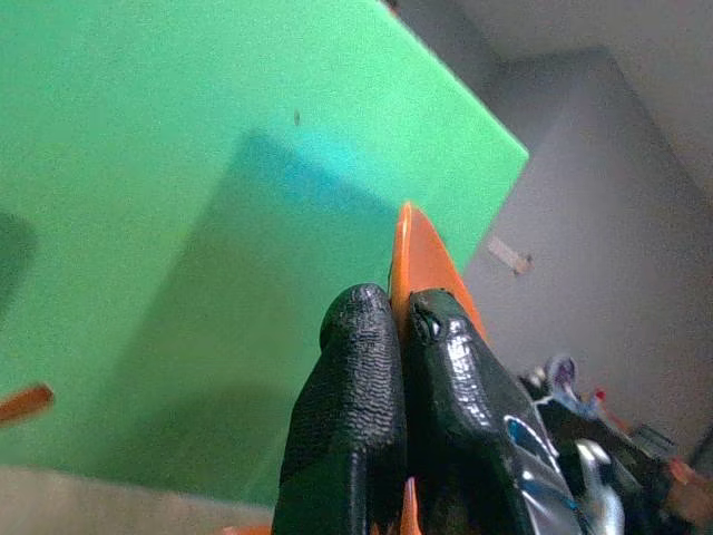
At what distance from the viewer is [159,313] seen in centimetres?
37.6

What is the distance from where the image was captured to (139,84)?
31.9 cm

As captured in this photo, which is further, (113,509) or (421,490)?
(113,509)

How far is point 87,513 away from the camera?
1.179 ft

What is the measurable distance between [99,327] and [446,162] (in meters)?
0.346

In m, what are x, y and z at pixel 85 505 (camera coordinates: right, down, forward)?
(-0.222, 0.192, 0.365)

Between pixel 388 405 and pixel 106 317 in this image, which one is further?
pixel 106 317

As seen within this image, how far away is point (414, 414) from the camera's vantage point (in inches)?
2.68

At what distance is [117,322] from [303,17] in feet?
0.929

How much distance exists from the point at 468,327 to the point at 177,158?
0.329m

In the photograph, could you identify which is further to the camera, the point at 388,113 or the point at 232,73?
the point at 388,113

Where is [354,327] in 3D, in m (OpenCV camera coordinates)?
(-0.001, 0.009, 0.070)

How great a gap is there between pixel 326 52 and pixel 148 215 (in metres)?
0.194

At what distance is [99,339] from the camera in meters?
0.360

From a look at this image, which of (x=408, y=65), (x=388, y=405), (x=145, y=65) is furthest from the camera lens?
(x=408, y=65)

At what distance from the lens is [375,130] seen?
1.363 feet

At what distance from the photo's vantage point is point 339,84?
0.386m

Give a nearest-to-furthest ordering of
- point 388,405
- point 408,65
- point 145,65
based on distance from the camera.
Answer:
point 388,405
point 145,65
point 408,65

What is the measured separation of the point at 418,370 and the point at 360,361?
11 mm

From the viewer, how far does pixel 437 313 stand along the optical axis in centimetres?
7.6

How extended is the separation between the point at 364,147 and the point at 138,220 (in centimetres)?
20.1

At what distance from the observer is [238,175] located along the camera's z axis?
14.69 inches

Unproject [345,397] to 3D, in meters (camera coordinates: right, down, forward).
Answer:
(-0.002, 0.018, 0.061)
